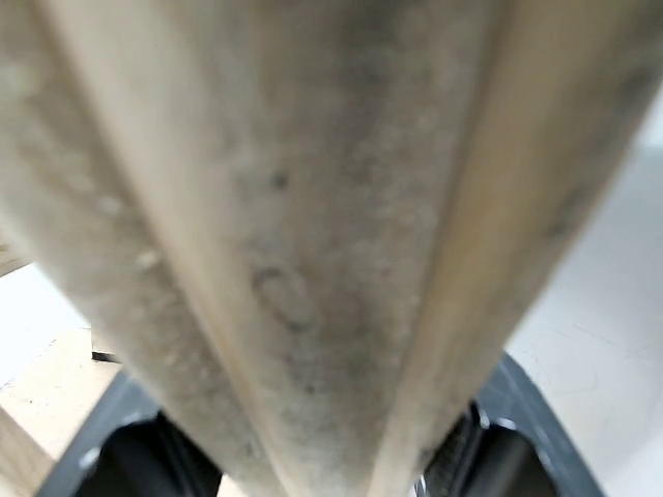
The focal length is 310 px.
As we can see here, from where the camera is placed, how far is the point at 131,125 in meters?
0.04

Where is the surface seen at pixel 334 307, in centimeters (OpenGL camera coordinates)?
(0.0, -0.6, -4.3)

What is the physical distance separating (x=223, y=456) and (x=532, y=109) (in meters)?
0.07

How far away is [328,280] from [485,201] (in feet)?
0.07

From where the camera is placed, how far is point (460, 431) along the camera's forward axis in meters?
0.06

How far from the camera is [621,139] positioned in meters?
0.04

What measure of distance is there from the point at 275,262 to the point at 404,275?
0.02 metres

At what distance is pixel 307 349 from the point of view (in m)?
0.05

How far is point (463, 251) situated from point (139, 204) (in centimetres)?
4.1

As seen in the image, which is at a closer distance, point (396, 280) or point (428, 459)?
point (396, 280)

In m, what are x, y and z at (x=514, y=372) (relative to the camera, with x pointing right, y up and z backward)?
(0.035, -0.020, -0.059)

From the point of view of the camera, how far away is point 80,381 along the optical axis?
185 millimetres

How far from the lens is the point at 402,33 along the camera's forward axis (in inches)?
1.23

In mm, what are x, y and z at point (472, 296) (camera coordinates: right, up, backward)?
(20, -4, -44)

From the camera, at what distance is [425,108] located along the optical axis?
0.04 meters

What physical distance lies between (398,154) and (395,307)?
0.02 metres

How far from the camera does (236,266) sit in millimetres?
40

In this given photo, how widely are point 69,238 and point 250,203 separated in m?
0.02

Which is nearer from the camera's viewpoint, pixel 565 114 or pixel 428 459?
pixel 565 114

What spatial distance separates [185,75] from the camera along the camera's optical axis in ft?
0.11
